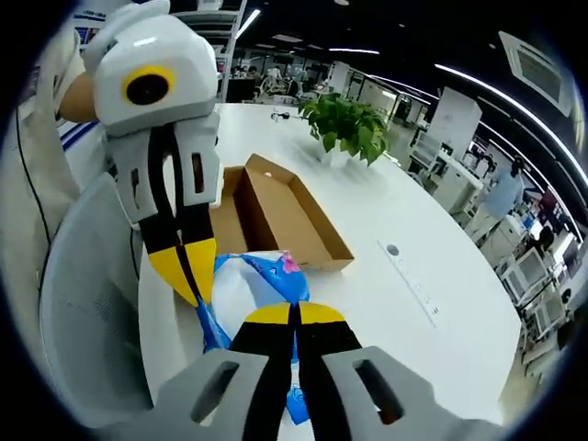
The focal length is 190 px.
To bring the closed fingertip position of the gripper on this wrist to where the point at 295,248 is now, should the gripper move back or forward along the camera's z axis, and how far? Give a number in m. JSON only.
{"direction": "forward", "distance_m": 0.196}

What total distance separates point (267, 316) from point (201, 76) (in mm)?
127

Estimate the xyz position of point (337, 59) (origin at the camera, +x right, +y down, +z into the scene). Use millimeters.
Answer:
(1468, -5420, 4889)

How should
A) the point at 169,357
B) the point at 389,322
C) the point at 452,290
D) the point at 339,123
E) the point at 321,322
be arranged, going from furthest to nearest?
the point at 339,123, the point at 452,290, the point at 389,322, the point at 169,357, the point at 321,322

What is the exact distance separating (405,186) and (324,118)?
0.52 metres

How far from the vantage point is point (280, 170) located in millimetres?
514

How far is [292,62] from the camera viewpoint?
498.8 cm

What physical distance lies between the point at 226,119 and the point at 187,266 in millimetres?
1167

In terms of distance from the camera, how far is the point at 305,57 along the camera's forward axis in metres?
4.90

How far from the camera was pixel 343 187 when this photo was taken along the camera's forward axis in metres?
0.66

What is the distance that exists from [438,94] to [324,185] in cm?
595.1

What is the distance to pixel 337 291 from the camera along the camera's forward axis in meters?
0.35

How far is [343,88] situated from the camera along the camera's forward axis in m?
5.53

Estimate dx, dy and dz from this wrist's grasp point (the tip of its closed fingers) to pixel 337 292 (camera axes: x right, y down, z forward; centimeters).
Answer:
(7.2, 9.2, 22.5)

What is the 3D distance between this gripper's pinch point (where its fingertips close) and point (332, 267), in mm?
227

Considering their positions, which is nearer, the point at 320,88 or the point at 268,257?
the point at 268,257

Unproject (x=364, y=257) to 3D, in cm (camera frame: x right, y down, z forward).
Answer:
(16.5, 9.7, 43.4)

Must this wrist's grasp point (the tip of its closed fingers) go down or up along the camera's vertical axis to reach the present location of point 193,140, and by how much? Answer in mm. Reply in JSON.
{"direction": "up", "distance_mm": 105}

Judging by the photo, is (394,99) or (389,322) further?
(394,99)

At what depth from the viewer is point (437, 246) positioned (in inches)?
20.81

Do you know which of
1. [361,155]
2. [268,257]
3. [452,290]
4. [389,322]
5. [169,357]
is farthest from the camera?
[361,155]

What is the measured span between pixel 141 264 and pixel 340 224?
1.599 ft

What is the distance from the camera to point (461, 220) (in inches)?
91.15

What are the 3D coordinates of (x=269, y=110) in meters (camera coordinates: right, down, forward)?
(-0.201, -0.851, 1.375)

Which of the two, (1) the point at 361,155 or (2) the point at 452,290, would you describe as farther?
(1) the point at 361,155

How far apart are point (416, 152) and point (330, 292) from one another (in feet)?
10.69

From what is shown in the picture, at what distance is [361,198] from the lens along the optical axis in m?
0.63
